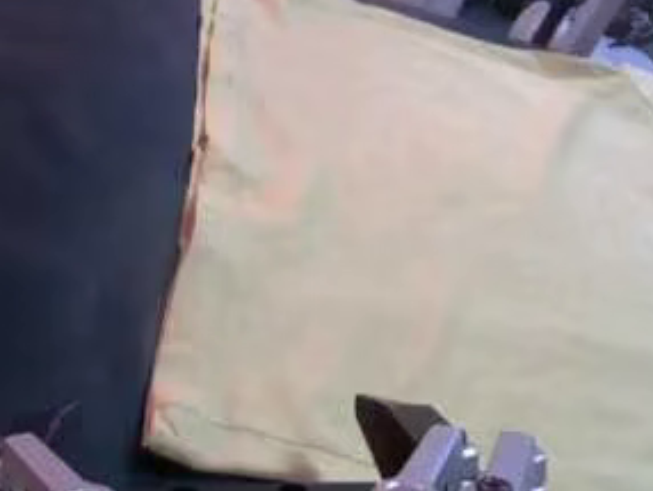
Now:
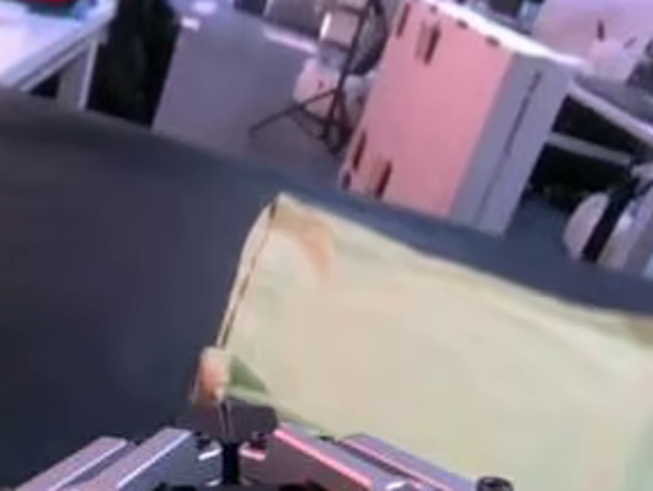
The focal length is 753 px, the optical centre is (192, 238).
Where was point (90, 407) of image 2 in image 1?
[36, 166]
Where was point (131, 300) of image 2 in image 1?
[73, 66]
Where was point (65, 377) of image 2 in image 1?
[8, 138]
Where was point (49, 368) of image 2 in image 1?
out of view
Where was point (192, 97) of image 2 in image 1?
out of view
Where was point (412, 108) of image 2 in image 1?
out of view
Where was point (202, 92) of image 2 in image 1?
out of view
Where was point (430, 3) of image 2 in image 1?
out of view
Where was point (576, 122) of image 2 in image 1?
out of view
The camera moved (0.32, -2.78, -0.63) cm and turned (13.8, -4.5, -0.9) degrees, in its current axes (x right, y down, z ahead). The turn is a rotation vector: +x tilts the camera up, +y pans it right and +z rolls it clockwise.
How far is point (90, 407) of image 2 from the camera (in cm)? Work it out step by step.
Same point in image 1: (36, 166)
Lens distortion: small
Without the rotation = (36, 166) rotated by (-13.8, 4.5, 0.9) degrees = (96, 346)
Parallax in y = 346 - 407 = -61 px
Pixels from centre = 346 - 238 = 108 px
Depth = (focal length · move down - pixels from centre · move ahead) / parallax = (753 · (-2.78) - 108 · (-0.63)) / (-61) = (-2093.34 - (-68.04)) / (-61) = -2025.3 / (-61) = 33.2 cm
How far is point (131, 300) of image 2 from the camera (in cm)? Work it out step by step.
Same point in image 1: (73, 66)
Lens distortion: small
Without the rotation = (73, 66) rotated by (-13.8, 4.5, 0.9) degrees = (137, 250)
Parallax in y = 250 - 300 = -50 px
Pixels from centre = 250 - 238 = 12 px
Depth = (focal length · move down - pixels from centre · move ahead) / parallax = (753 · (-2.78) - 12 · (-0.63)) / (-50) = (-2093.34 - (-7.56)) / (-50) = -2085.78 / (-50) = 41.7 cm
